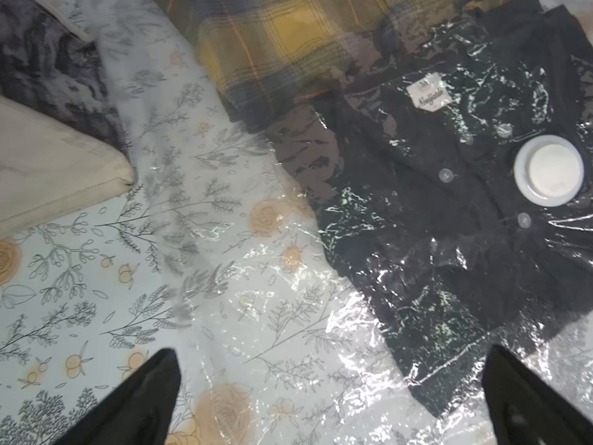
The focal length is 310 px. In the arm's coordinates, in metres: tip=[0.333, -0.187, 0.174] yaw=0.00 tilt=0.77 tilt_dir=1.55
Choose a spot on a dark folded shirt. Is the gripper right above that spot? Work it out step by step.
Dark folded shirt: at (478, 254)
Spot straight below the gripper: (322, 316)
Error right in the image ~ 0.119 m
Error up in the image ~ 0.042 m
Image right, in the arm's axes = (cos(yaw), sin(yaw)) = (cos(0.00), sin(0.00)) = (1.000, 0.000)
Image up, in the arm's axes = (-sin(yaw), cos(yaw)) = (0.000, 1.000)
Move = error right * image right + error up * image up = 0.119 * (1.000, 0.000) + 0.042 * (0.000, 1.000) = (0.119, 0.042) m
New position = tip + move = (0.333, -0.187) + (0.119, 0.042) = (0.452, -0.145) m
Distance to move = sqrt(0.119**2 + 0.042**2) = 0.126 m
Lined up (within 0.02 m)? 0.126 >= 0.02, so no
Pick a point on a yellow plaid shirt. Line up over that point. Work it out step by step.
Yellow plaid shirt: at (309, 4)
Spot straight below the gripper: (322, 316)
Error right in the image ~ -0.010 m
Error up in the image ~ 0.226 m
Image right, in the arm's axes = (cos(yaw), sin(yaw)) = (cos(0.00), sin(0.00)) = (1.000, 0.000)
Image up, in the arm's axes = (-sin(yaw), cos(yaw)) = (0.000, 1.000)
Move = error right * image right + error up * image up = -0.010 * (1.000, 0.000) + 0.226 * (0.000, 1.000) = (-0.010, 0.226) m
New position = tip + move = (0.333, -0.187) + (-0.010, 0.226) = (0.323, 0.039) m
Distance to move = sqrt((-0.010)**2 + 0.226**2) = 0.226 m
Already lined up (within 0.02 m)? 0.226 >= 0.02, so no
